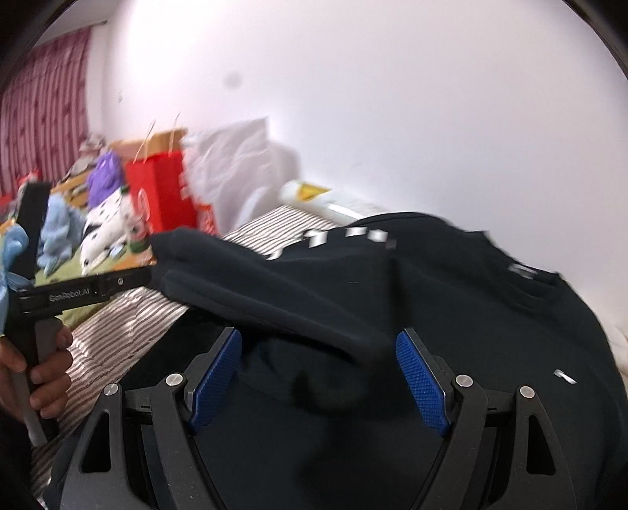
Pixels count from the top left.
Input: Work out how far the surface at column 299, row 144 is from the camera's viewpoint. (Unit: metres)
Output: 0.454
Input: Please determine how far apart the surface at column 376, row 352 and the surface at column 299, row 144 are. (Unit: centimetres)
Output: 42.8
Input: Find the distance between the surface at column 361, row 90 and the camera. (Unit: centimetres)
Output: 33.1
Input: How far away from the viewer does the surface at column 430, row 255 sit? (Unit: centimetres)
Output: 30.3
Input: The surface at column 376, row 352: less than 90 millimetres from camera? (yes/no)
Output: no
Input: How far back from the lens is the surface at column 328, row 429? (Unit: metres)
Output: 0.146
